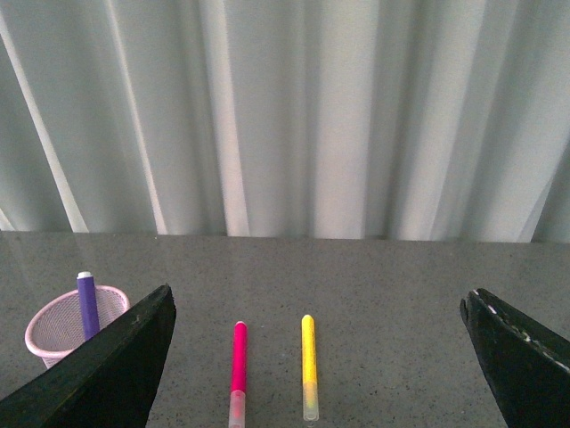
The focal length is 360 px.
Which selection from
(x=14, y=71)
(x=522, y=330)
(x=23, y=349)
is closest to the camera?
(x=522, y=330)

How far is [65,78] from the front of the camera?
0.538 m

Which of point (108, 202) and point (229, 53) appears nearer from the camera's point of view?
point (229, 53)

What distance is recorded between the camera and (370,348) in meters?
0.433

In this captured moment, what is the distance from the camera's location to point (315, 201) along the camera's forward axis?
642 mm

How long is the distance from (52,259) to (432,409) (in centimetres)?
61.0

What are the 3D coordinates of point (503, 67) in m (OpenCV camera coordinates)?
(0.329, -0.227, 0.529)

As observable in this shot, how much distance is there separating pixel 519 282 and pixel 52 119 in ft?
2.525

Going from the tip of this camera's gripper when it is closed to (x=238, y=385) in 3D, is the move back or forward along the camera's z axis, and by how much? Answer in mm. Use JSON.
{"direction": "forward", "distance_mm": 278}

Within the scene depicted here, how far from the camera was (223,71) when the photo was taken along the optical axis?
0.506 metres

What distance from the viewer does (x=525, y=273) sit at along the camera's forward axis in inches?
21.99

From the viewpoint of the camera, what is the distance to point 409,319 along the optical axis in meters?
0.474

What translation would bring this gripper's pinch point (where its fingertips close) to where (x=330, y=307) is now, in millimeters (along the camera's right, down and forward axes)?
(56, 102, 395)

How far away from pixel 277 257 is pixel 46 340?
1.148ft

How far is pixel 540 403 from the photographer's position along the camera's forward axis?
73 mm

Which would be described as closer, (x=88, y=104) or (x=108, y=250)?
(x=88, y=104)

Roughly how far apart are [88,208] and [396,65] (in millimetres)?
582

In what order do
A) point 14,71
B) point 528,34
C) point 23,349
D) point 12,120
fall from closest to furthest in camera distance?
1. point 23,349
2. point 528,34
3. point 14,71
4. point 12,120

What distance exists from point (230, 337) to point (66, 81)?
0.458 m

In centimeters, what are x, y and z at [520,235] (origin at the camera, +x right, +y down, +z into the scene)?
(42.9, 3.2, 64.1)

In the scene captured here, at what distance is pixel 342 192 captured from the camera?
616mm

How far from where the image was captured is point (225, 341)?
0.441 m

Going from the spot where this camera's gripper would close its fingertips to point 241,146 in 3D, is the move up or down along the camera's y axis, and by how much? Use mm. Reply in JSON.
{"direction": "up", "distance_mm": 135}

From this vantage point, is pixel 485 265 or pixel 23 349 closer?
pixel 23 349

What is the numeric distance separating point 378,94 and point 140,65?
13.86 inches

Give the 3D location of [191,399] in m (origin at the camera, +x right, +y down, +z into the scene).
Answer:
(-0.099, 0.192, 0.373)

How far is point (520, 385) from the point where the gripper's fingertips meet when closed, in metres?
0.052
